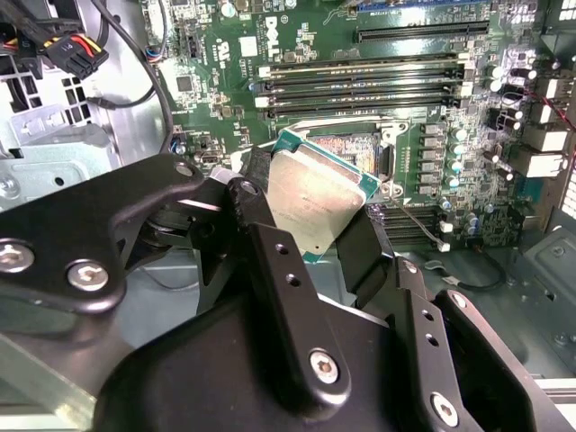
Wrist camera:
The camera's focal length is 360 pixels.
Query: Relative to the cpu at (315, 193), how far back does the point at (446, 19) sit (millimeters)? Return JSON.
Result: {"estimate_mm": 100}
Query: please estimate depth for the point at (27, 140)
Report lengths in millimeters. Return JSON.
Result: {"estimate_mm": 222}
Query: What distance separates the cpu at (315, 193) from the point at (76, 193) (millimeters)? Return JSON.
Result: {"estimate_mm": 90}
Query: what is distance of the point at (76, 193) to the camera
Report lengths in millimeters. Return JSON.
Result: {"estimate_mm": 80}
Query: Between the point at (258, 232) and the point at (324, 203), what's closest to the camera? Return JSON.
Result: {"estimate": "point at (258, 232)"}
Query: Check: the point at (120, 40) nearer than 500 mm to camera? Return JSON.
Result: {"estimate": true}
Query: please estimate depth for the point at (117, 101)
Report lengths in millimeters. Return JSON.
Result: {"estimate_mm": 287}
